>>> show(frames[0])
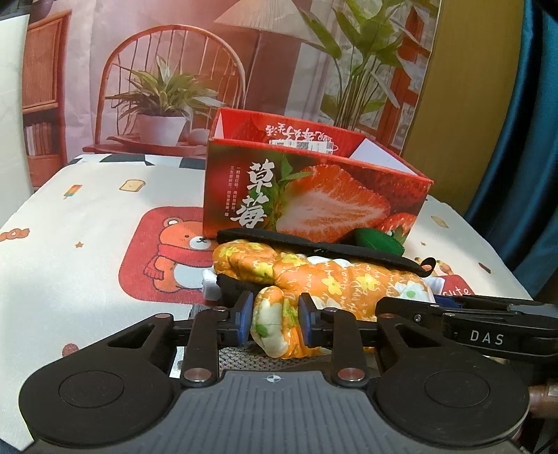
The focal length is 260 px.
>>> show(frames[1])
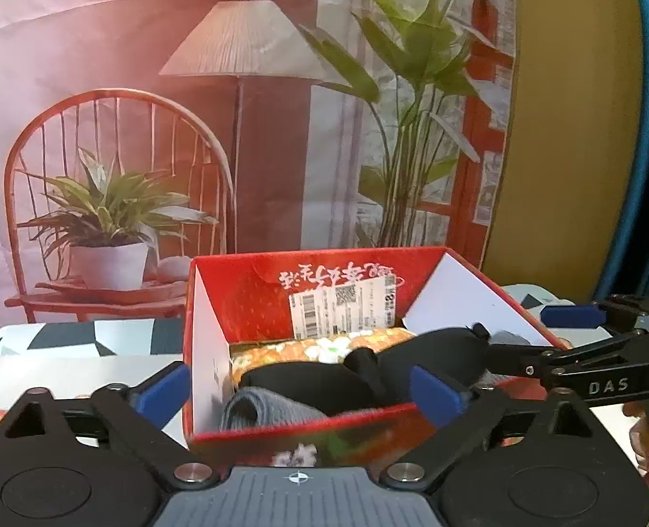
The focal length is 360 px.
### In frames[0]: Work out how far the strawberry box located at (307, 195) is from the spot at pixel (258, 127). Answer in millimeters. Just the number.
221

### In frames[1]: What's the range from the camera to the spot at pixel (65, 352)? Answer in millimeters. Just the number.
373

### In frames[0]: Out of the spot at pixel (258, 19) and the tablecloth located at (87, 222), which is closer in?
tablecloth located at (87, 222)

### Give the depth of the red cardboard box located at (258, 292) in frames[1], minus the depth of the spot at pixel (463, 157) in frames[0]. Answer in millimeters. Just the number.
-310

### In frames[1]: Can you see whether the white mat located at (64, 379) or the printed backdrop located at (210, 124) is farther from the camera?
printed backdrop

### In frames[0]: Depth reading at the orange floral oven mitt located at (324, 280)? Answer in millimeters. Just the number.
163

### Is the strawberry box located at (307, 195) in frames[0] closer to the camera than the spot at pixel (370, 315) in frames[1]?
Yes.

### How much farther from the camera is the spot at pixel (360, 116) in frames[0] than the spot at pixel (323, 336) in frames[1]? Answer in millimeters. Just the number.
189

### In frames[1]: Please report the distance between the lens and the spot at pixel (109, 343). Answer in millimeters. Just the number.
405

